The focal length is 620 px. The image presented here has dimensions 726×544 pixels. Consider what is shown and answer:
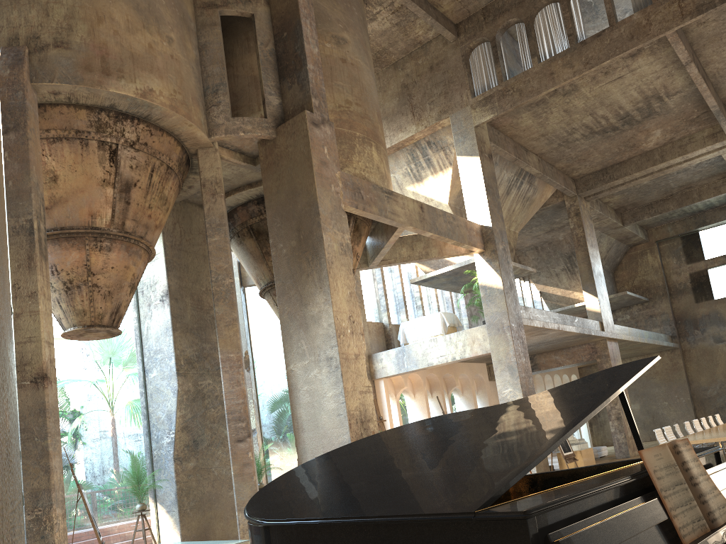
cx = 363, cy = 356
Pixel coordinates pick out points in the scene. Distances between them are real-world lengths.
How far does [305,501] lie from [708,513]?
3.49 ft

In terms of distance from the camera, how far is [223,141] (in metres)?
9.68

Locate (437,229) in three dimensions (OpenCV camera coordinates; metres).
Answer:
(1.60, -2.72, 13.33)

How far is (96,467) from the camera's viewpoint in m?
42.5

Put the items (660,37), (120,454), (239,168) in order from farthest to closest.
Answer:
1. (120,454)
2. (660,37)
3. (239,168)

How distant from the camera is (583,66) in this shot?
13536 mm

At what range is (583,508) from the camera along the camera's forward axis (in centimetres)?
133

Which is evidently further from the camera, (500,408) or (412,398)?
(412,398)

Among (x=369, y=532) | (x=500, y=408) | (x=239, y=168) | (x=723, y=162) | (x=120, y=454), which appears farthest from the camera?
(x=120, y=454)

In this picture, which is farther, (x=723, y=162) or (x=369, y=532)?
(x=723, y=162)

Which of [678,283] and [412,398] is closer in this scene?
[412,398]

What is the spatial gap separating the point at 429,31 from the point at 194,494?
1257cm

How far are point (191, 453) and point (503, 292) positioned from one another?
797 cm

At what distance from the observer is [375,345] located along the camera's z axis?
18166mm

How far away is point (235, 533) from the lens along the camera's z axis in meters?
11.4

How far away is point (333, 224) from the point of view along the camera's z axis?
9.15 m

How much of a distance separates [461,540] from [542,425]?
0.59m

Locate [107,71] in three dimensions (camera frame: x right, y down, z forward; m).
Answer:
(-3.24, -3.62, 7.91)

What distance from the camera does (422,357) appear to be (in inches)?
649

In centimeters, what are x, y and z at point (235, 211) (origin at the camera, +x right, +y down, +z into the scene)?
(-245, -279, 1199)

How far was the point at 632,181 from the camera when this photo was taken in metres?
20.5

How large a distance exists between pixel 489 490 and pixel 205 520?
10.4 metres

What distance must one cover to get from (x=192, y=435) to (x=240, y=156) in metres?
4.82
